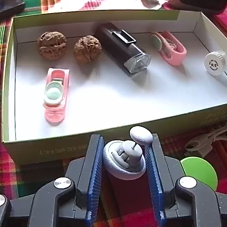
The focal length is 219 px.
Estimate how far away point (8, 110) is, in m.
0.143
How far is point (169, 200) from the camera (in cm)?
7.2
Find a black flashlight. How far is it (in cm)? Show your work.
Position in the image: (123, 48)
Edge pixels: (111, 57), (133, 37)
Size in pixels = √((133 − 111)² + (57 − 37)²) = 30 px
True size ≈ 3.0 cm
Distance from the camera = focal length × true size ÷ size in pixels = 219 × 3.0 ÷ 30 = 21.9 cm
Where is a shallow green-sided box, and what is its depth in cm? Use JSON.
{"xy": [38, 149], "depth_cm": 12.8}
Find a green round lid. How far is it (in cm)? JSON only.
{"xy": [199, 172], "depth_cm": 13.1}
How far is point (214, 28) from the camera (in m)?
0.255
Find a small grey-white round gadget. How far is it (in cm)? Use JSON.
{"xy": [123, 158], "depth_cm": 10.7}
